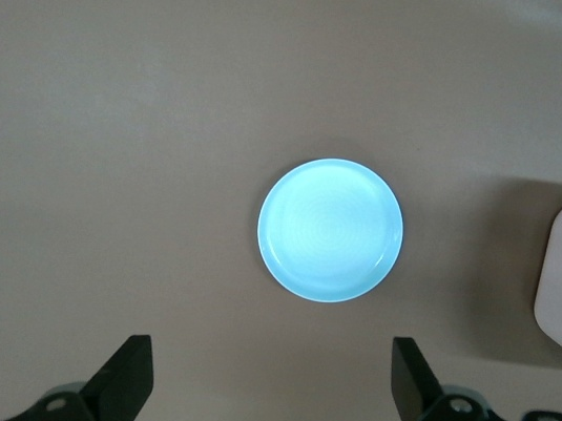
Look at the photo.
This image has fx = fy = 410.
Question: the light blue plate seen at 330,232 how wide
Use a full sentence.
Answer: The light blue plate seen at 330,232 measures 186 millimeters across.

